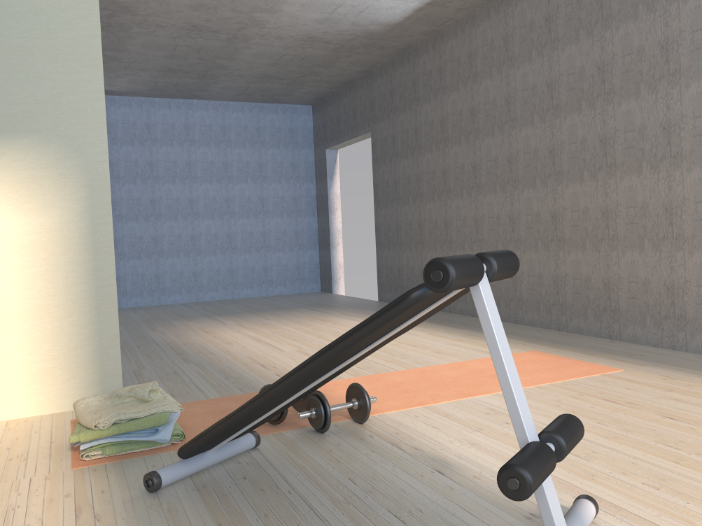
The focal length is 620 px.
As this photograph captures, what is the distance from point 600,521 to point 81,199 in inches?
105

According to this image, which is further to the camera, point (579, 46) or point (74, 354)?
point (579, 46)

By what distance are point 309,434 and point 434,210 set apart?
161 inches

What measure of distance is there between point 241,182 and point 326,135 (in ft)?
4.51

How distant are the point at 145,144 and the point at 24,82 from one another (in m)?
5.42

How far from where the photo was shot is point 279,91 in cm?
826

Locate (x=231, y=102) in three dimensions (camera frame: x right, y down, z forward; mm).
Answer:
(-1675, -2247, 8684)

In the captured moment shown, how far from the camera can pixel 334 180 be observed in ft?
29.1

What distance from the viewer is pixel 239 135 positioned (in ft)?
28.7

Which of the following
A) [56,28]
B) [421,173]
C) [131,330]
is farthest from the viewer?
[421,173]

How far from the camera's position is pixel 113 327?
125 inches

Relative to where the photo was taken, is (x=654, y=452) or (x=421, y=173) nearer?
(x=654, y=452)

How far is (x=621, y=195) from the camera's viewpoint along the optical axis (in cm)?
418

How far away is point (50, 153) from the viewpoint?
9.94 ft

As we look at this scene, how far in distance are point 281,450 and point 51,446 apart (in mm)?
976

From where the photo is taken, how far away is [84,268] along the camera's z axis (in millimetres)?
3106

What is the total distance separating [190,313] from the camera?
714 cm

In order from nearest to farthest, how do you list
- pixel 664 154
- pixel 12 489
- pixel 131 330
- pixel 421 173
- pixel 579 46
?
pixel 12 489, pixel 664 154, pixel 579 46, pixel 131 330, pixel 421 173

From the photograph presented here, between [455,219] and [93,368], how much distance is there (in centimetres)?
379

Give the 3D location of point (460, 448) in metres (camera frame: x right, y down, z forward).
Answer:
(0.41, 0.69, 2.30)

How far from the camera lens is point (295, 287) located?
9137 mm

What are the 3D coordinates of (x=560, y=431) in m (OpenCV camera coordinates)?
(0.53, 0.42, 1.56)

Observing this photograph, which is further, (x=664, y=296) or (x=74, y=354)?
(x=664, y=296)
